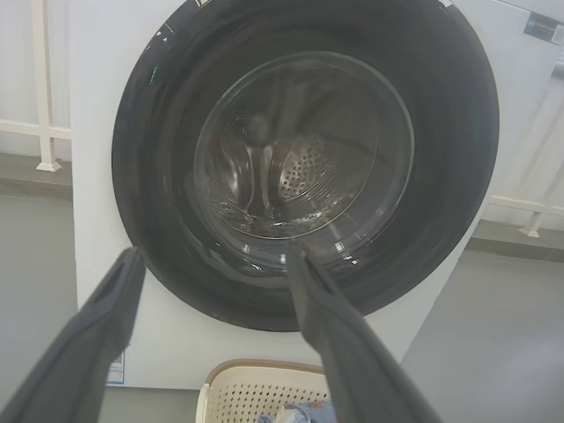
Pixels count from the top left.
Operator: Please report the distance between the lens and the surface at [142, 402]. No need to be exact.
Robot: 0.56 metres.
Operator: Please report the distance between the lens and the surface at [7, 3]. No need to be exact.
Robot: 0.95 metres.
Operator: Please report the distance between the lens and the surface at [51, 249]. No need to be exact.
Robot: 0.88 metres.
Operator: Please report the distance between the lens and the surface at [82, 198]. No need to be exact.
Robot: 0.39 metres.
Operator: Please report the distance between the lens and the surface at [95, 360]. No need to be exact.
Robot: 0.07 metres.
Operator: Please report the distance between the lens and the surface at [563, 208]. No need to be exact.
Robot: 1.74 metres.
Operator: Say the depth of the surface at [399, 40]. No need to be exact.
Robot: 0.39 metres.
